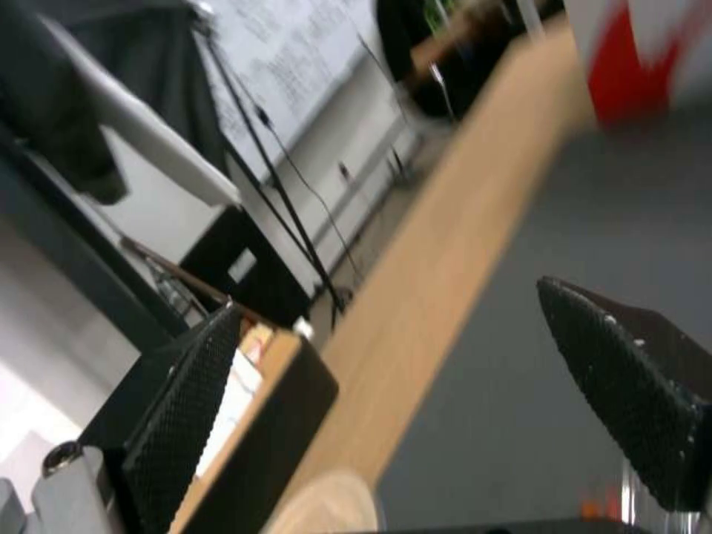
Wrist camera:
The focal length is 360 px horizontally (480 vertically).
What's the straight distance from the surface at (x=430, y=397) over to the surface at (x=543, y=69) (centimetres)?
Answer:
40.3 centimetres
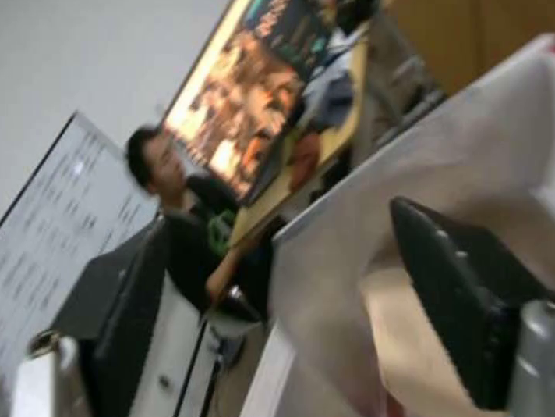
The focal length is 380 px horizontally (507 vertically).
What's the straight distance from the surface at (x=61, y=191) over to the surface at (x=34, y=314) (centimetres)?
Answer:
56.6 centimetres
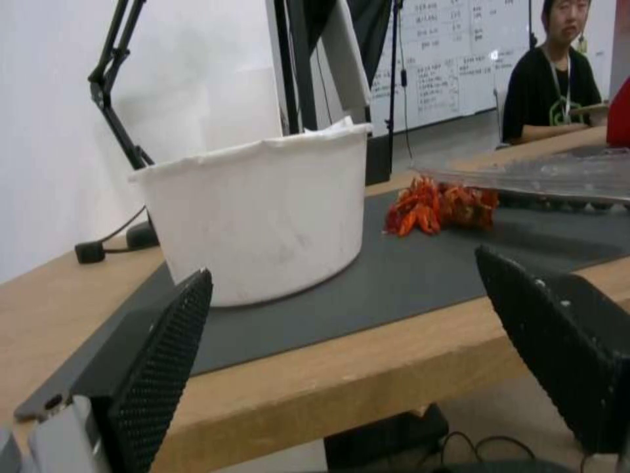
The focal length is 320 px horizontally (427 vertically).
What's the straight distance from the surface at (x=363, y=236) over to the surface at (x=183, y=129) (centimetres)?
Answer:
57.5 centimetres
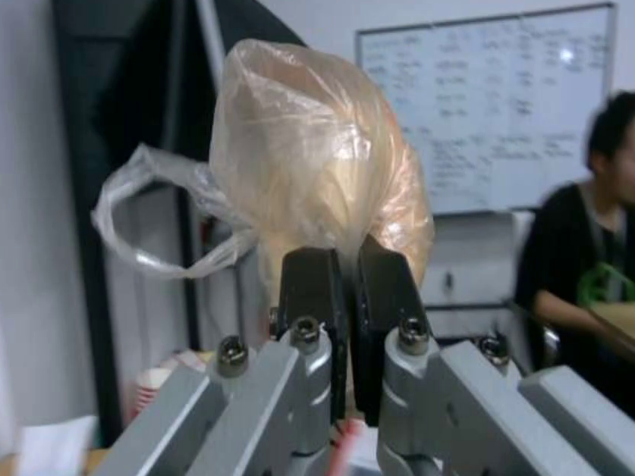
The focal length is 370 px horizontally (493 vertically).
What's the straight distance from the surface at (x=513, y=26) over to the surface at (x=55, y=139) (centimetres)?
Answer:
229.6 centimetres
